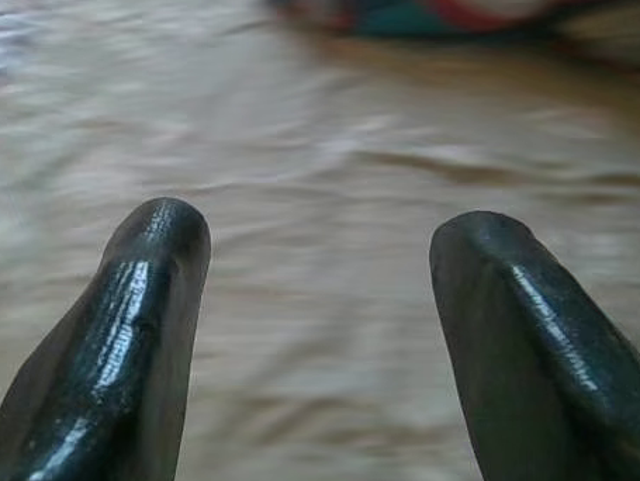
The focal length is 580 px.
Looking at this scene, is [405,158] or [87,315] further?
[405,158]

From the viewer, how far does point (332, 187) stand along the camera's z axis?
590mm

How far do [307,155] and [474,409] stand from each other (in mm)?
541

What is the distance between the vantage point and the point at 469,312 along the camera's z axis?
91mm

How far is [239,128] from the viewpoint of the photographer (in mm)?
619

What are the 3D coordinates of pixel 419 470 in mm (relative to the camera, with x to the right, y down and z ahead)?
(67, 157, 402)

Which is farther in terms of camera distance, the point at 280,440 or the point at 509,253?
the point at 280,440

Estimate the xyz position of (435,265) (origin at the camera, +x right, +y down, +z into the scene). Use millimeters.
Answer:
(21, 4, 108)

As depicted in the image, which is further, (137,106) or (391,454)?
(137,106)

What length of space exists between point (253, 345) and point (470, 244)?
1.194ft

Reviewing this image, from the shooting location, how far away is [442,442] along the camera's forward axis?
420 millimetres

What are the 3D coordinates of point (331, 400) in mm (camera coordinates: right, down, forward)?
(7, 115, 422)

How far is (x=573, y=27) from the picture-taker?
0.834 meters

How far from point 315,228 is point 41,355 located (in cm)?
48.3

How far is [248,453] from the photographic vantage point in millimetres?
380

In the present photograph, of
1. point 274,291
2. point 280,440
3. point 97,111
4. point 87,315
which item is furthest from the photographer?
point 97,111

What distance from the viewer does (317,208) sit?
56.3 cm

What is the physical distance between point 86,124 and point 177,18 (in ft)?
0.900

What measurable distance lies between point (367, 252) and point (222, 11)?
46.6 cm

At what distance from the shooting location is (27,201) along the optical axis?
0.478 metres

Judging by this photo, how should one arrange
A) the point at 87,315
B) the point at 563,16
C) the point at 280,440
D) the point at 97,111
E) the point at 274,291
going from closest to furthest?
the point at 87,315 < the point at 280,440 < the point at 274,291 < the point at 97,111 < the point at 563,16

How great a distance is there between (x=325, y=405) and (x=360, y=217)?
0.697 feet

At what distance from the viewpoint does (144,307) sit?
6.6cm
